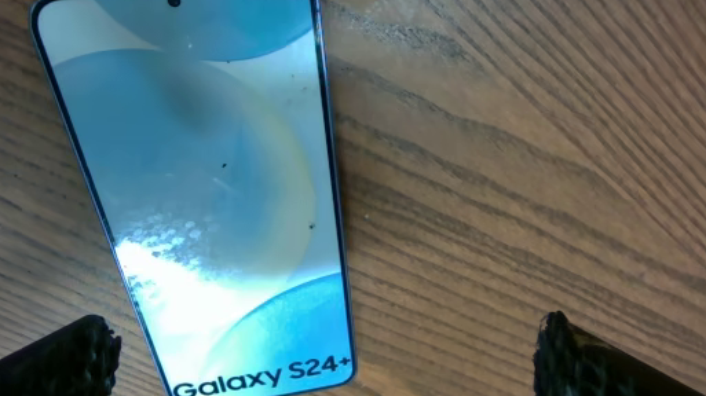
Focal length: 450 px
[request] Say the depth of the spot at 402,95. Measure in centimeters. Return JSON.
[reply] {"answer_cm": 14.7}
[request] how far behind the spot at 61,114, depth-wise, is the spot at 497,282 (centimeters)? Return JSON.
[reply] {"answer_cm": 7.0}
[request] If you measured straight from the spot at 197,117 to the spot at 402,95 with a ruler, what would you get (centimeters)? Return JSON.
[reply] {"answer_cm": 6.5}
